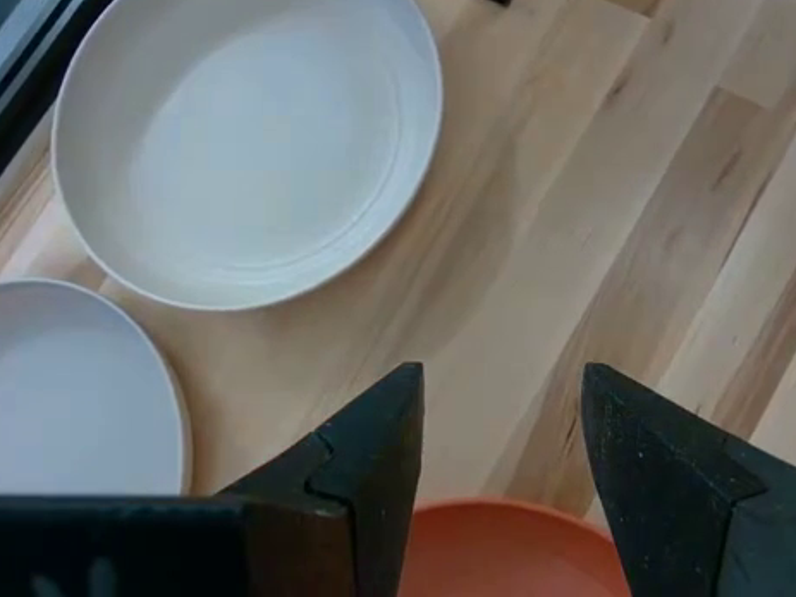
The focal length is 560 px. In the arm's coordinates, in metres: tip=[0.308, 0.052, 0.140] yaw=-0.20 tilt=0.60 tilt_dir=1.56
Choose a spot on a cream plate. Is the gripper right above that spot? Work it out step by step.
Cream plate: at (26, 391)
Spot straight below the gripper: (525, 412)
Gap right in the picture ≈ -0.256 m
Gap up in the picture ≈ 0.011 m
Picture right, in the arm's axes = (cos(yaw), sin(yaw)) = (cos(-0.20), sin(-0.20)) = (0.980, -0.199)
Picture up, in the arm's axes = (-sin(yaw), cos(yaw)) = (0.199, 0.980)
Move = gap right × picture right + gap up × picture up = -0.256 × (0.980, -0.199) + 0.011 × (0.199, 0.980) = (-0.249, 0.062) m
New position = tip + move = (0.308, 0.052) + (-0.249, 0.062) = (0.059, 0.114) m
Distance to move = √((-0.249)² + 0.062²) = 0.257 m
Lined up (within 0.02 m)? 0.257 ≥ 0.02, so no
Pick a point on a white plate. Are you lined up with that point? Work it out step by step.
White plate: at (246, 136)
Spot straight below the gripper: (525, 412)
Gap right in the picture ≈ -0.144 m
Gap up in the picture ≈ 0.144 m
Picture right, in the arm's axes = (cos(yaw), sin(yaw)) = (cos(-0.20), sin(-0.20)) = (0.980, -0.199)
Picture up, in the arm's axes = (-sin(yaw), cos(yaw)) = (0.199, 0.980)
Move = gap right × picture right + gap up × picture up = -0.144 × (0.980, -0.199) + 0.144 × (0.199, 0.980) = (-0.112, 0.170) m
New position = tip + move = (0.308, 0.052) + (-0.112, 0.170) = (0.196, 0.222) m
Distance to move = √((-0.112)² + 0.170²) = 0.204 m
Lined up (within 0.02 m)? 0.204 ≥ 0.02, so no
